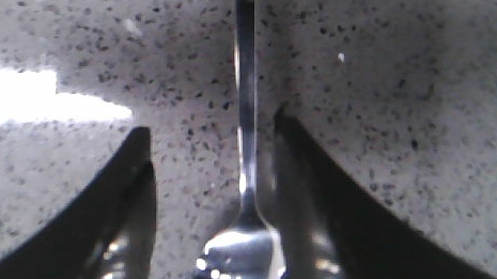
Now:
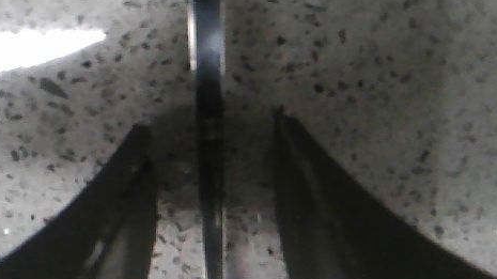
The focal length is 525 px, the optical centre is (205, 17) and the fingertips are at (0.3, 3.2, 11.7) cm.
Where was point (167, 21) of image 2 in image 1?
out of view
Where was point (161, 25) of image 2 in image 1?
out of view
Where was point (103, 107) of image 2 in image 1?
[167, 42]
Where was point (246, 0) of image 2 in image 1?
out of view
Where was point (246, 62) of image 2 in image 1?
[271, 10]
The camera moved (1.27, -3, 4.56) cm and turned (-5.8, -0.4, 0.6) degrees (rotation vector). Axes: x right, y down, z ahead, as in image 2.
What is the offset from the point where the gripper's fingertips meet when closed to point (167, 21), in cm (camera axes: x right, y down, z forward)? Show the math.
Match in image 1: out of view, so can't triangulate
Depth by eye ≈ 11.9 cm
Right of the camera = (x - centre x) * depth / focal length = (167 - 205) * 11.9 / 525 = -0.9 cm
Down from the camera = (y - centre y) * depth / focal length = (21 - 17) * 11.9 / 525 = 0.1 cm
Offset = (right, down, depth) - fingertips = (-0.9, 0.1, 11.9) - (0.3, 3.2, 11.7) = (-1.2, -3.1, 0.2) cm
Would closing now pinch that exact spot? no
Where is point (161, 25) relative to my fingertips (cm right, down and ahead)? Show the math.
Match in image 1: out of view, so can't triangulate
Depth by eye ≈ 11.9 cm
Right of the camera = (x - centre x) * depth / focal length = (161 - 205) * 11.9 / 525 = -1.0 cm
Down from the camera = (y - centre y) * depth / focal length = (25 - 17) * 11.9 / 525 = 0.2 cm
Offset = (right, down, depth) - fingertips = (-1.0, 0.2, 11.9) - (0.3, 3.2, 11.7) = (-1.3, -3.0, 0.2) cm
Would closing now pinch that exact spot? no
